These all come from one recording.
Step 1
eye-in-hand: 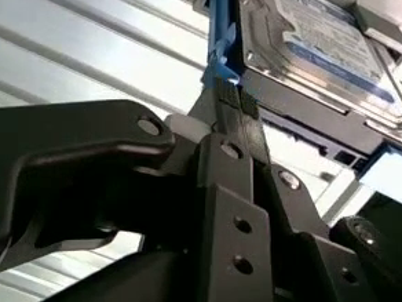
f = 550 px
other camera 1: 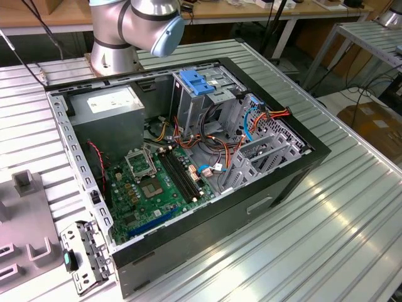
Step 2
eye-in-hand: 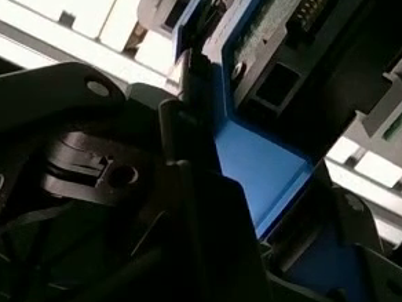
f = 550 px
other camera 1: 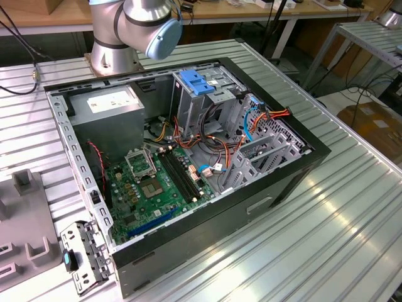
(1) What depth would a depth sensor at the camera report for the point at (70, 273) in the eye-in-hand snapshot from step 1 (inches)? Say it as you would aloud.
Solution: nineteen inches
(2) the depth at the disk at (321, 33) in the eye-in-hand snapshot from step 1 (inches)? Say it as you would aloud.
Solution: eleven inches
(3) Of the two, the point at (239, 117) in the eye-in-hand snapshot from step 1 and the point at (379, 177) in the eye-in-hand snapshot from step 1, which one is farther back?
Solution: the point at (379, 177) in the eye-in-hand snapshot from step 1
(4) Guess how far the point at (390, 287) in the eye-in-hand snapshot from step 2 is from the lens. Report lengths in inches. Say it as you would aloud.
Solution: four inches
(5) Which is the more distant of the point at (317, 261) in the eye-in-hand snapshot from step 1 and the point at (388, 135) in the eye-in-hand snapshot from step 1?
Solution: the point at (388, 135) in the eye-in-hand snapshot from step 1
